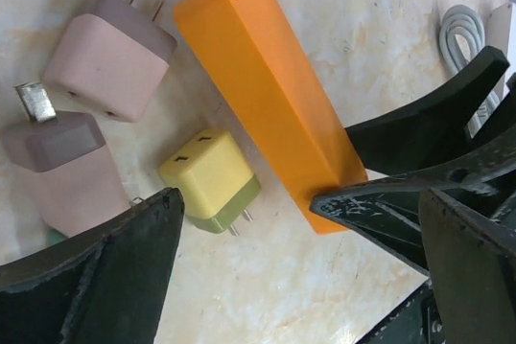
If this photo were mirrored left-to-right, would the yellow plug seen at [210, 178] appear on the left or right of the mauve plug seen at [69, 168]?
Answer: left
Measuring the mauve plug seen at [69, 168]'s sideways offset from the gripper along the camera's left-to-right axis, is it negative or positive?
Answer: negative
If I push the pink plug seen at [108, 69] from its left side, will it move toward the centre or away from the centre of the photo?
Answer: toward the centre
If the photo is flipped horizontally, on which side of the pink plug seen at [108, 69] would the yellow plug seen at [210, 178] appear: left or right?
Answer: left
